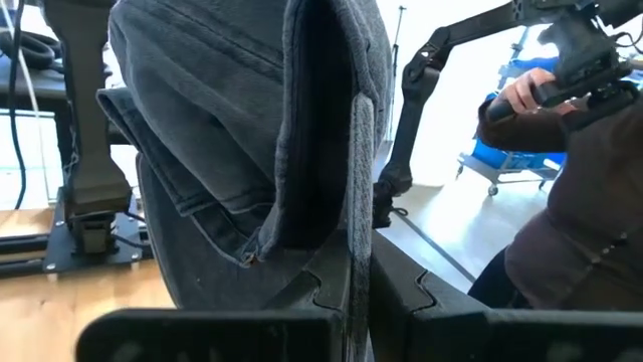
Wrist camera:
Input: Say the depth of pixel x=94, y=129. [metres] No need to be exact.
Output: Roughly 0.45 m from the viewpoint.
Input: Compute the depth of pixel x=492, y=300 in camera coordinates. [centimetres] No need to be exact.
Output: Its depth is about 69 cm.
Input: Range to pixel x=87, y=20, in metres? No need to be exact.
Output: I'd say 0.39 m.
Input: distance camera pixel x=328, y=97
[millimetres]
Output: The camera is 110 mm from pixel x=328, y=97.
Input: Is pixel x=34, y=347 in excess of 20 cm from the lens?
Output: yes
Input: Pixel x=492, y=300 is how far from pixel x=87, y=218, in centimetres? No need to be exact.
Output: They're about 78 cm apart.
